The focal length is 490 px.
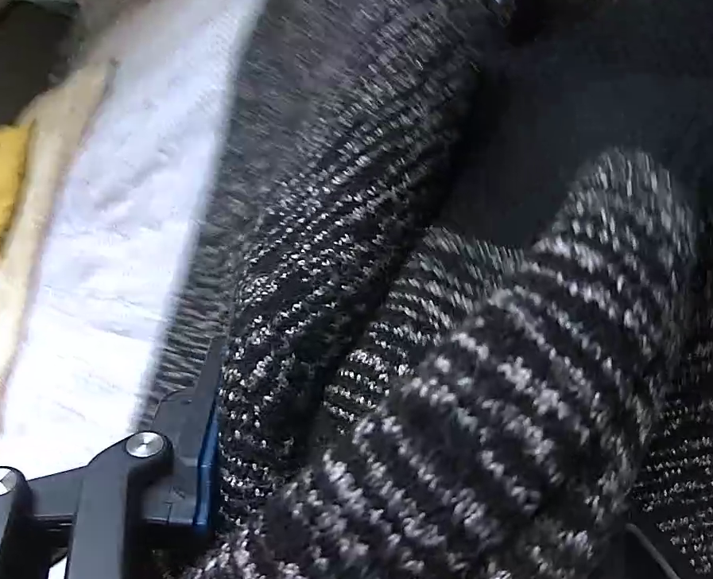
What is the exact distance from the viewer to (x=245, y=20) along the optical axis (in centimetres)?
37.1

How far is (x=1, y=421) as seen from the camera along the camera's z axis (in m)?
0.52

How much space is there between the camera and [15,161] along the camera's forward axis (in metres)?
0.64

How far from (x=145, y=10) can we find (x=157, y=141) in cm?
34.1

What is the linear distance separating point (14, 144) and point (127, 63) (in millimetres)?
275

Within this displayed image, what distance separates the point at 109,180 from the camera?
488mm

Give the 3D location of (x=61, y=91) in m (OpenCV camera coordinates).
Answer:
(-0.477, -0.316, 0.645)

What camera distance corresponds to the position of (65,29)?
86.8cm

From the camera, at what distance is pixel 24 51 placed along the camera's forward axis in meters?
0.81

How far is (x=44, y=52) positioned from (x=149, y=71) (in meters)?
0.63

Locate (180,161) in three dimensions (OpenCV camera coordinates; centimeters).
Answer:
(-14.6, -10.5, 37.8)

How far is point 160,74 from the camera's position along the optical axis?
0.46 meters

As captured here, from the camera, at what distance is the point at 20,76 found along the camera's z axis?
807mm

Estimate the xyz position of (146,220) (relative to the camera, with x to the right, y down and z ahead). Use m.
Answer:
(-0.180, -0.057, 0.390)

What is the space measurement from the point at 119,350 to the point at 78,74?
0.54 metres

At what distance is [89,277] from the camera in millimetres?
448
